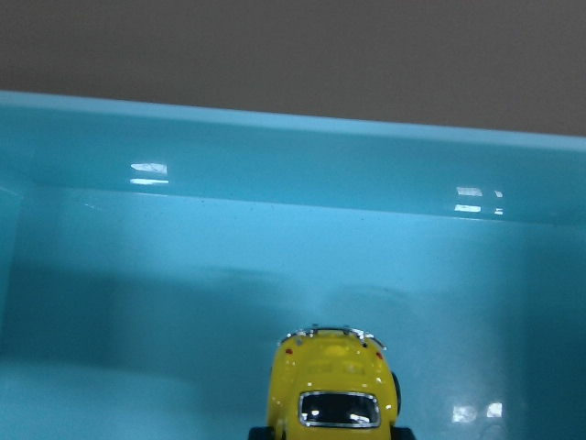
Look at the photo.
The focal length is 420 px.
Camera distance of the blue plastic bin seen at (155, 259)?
21.6 centimetres

